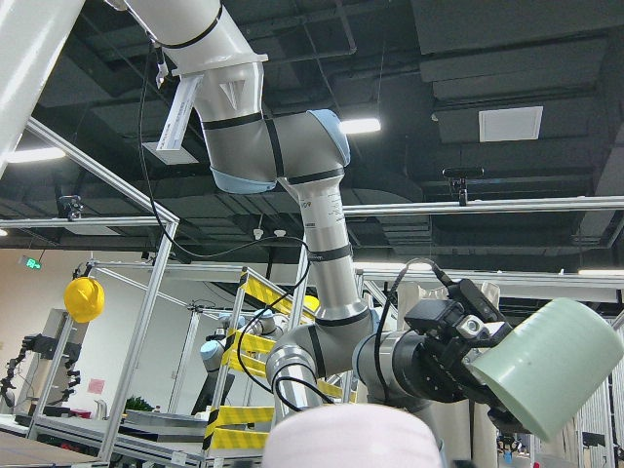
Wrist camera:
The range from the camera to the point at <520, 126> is 13.7 feet.
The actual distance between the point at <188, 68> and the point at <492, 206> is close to 3.3 feet.
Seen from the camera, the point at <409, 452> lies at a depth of 0.6 feet.
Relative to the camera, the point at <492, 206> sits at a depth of 4.5 feet.
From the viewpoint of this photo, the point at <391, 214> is 5.0 feet away.
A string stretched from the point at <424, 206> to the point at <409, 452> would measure 4.4 feet.
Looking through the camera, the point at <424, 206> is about 4.8 feet away.
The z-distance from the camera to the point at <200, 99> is 2.5 feet.
